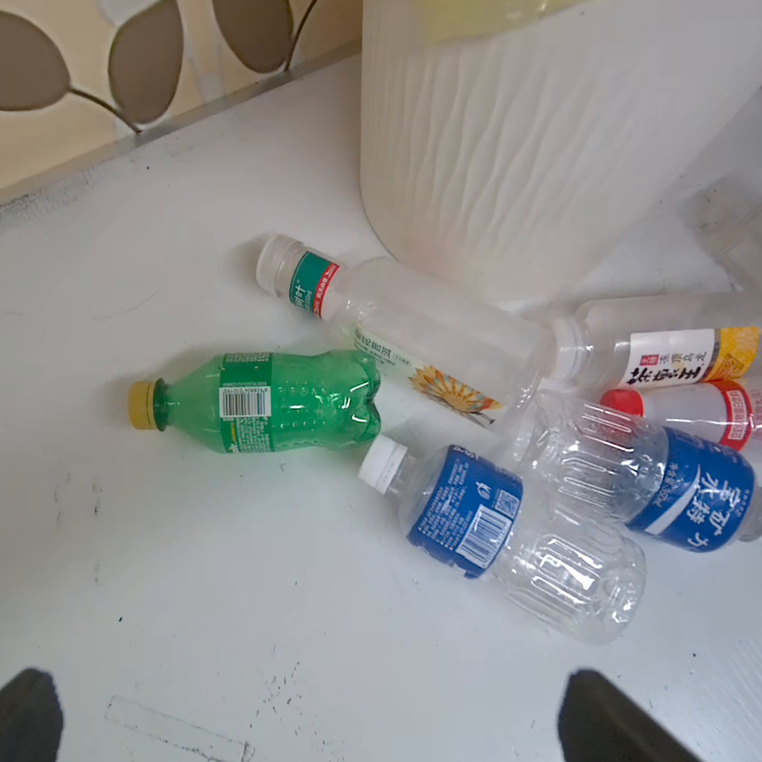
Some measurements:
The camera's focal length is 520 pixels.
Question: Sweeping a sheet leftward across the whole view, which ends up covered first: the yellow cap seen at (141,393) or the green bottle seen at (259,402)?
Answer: the green bottle

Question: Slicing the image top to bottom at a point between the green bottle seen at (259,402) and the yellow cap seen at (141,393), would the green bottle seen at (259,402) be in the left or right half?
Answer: right

